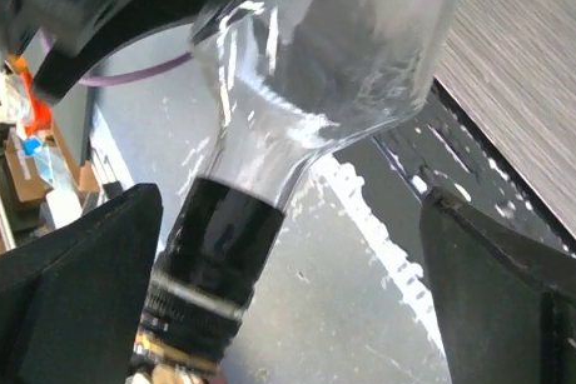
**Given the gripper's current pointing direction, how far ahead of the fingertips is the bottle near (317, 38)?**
0.038 m

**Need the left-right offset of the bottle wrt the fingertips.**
Right: 0.009 m

